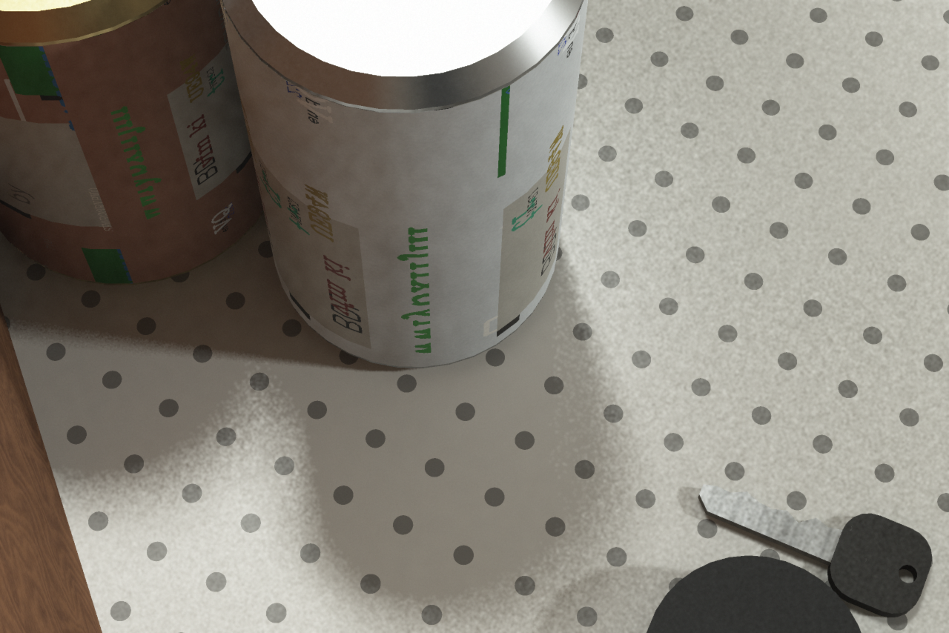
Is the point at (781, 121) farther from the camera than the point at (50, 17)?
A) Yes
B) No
A
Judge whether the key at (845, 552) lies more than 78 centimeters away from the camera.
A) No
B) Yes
A
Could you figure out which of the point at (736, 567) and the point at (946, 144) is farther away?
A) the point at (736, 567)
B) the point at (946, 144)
B
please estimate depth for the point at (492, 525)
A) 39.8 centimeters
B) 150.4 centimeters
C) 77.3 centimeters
A
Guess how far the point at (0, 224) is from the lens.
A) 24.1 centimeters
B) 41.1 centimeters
B
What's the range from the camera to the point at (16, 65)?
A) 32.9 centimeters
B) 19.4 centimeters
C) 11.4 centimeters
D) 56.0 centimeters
A
